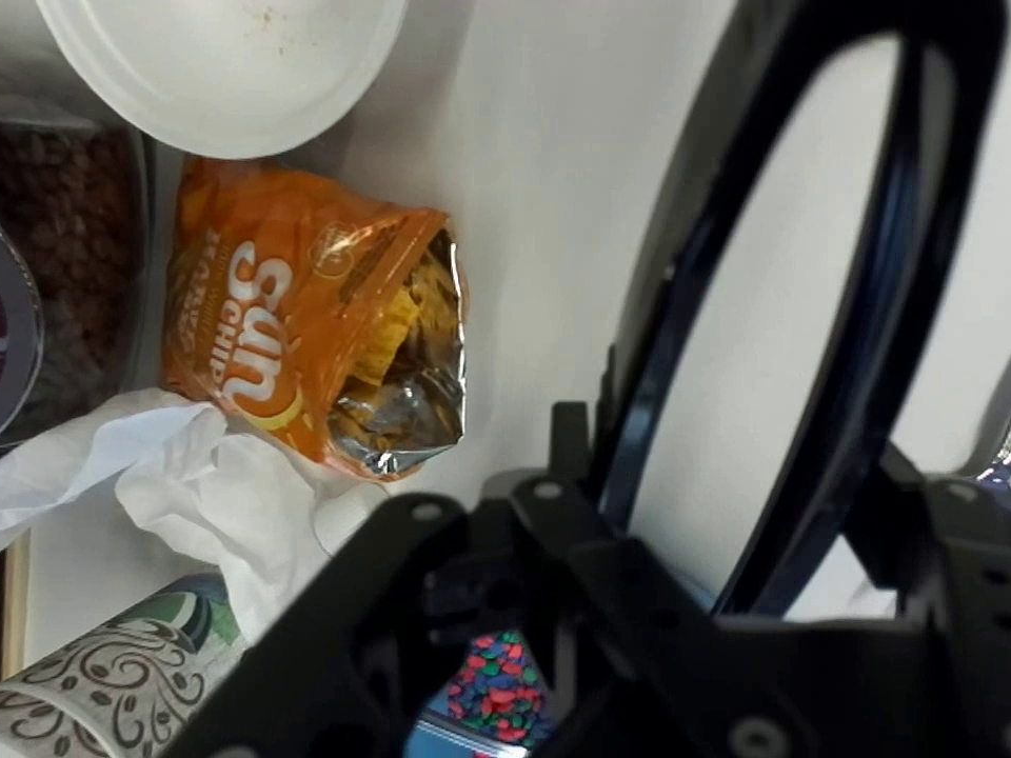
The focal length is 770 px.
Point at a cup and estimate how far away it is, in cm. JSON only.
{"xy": [126, 675], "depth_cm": 33.8}
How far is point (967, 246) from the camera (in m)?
0.273
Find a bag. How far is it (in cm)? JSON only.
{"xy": [262, 305], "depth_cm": 27.0}
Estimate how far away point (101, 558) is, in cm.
44.8
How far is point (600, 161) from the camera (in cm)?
29.8
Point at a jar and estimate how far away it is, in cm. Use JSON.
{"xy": [79, 232], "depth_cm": 28.2}
